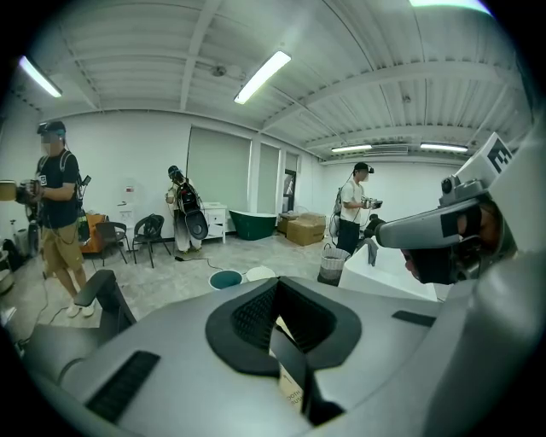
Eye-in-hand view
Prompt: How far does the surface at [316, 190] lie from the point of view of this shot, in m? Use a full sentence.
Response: The z-distance from the camera to the surface at [316, 190] is 5.060m.

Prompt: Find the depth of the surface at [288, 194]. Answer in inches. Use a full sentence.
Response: Along the camera's viewing axis, the surface at [288, 194] is 183.3in out.

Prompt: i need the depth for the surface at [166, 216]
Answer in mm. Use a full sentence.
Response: The surface at [166, 216] is at a depth of 2189mm.

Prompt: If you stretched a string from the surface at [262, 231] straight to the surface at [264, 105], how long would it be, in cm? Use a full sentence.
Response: The distance separating the surface at [262, 231] and the surface at [264, 105] is roughly 277.7cm.

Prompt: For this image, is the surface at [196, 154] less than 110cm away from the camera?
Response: No

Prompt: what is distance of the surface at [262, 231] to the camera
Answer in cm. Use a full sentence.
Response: The z-distance from the camera to the surface at [262, 231] is 304.2cm.

